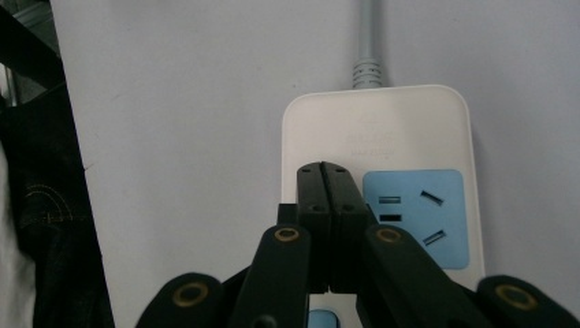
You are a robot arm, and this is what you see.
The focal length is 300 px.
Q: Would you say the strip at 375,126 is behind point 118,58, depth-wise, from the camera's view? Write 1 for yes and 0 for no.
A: 0
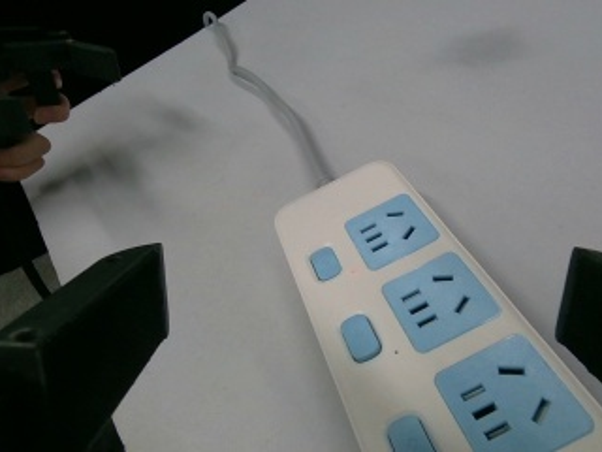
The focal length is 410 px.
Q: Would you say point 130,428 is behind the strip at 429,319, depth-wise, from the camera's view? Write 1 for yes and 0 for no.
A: 1
